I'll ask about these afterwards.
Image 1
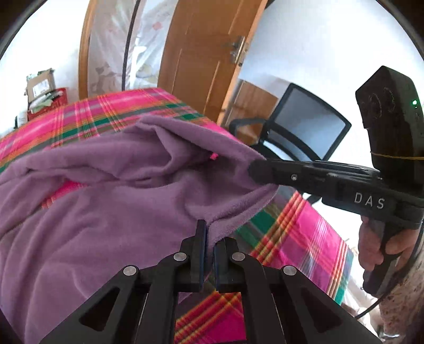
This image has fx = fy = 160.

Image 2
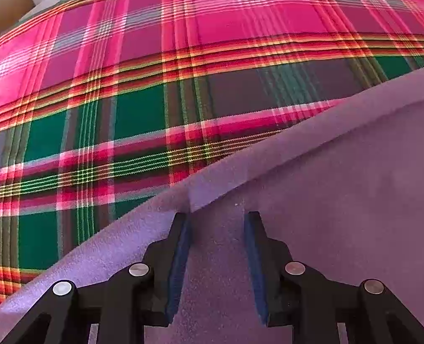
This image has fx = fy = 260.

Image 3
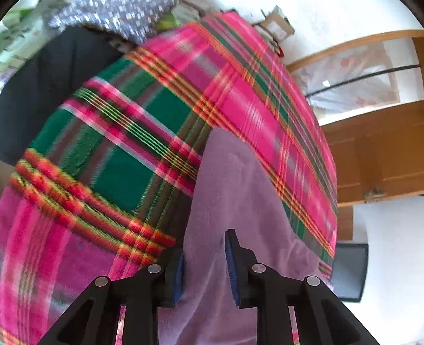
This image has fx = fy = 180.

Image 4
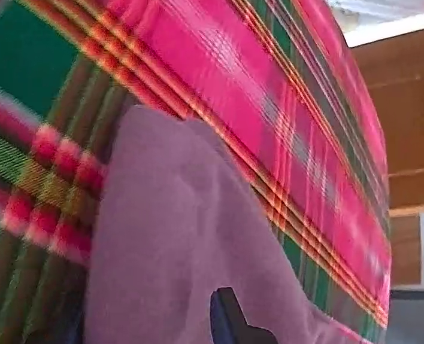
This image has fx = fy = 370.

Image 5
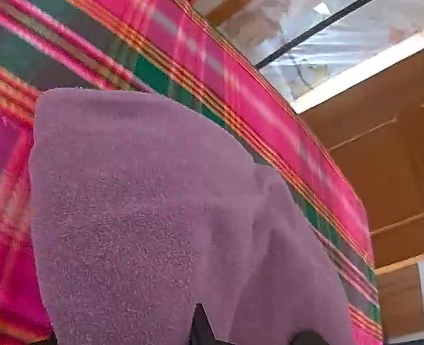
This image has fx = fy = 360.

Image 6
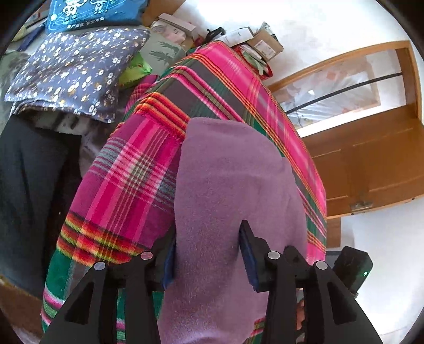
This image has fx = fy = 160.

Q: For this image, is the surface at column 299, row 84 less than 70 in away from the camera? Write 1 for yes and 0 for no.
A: 1
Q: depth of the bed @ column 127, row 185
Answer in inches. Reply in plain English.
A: I'd say 4.3 in.
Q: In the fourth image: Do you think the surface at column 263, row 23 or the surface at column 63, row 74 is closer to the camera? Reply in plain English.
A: The surface at column 63, row 74 is nearer the lens.
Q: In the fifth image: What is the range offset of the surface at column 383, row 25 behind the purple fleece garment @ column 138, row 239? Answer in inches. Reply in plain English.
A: Close to 56.4 in.
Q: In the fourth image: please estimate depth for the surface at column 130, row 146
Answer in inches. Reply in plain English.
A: I'd estimate 5.4 in.
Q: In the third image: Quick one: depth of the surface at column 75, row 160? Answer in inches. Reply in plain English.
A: Its depth is about 3.4 in.
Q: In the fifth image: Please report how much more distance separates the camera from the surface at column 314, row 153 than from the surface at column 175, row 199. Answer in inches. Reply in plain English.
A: Depth difference is 18.7 in.
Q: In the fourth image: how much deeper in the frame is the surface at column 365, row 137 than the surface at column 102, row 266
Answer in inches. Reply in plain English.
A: 19.2 in, approximately.
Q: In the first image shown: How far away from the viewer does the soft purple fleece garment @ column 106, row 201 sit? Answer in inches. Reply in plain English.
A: Looks like 6.5 in.
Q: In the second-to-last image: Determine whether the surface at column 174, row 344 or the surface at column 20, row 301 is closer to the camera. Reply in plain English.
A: The surface at column 174, row 344, I think.
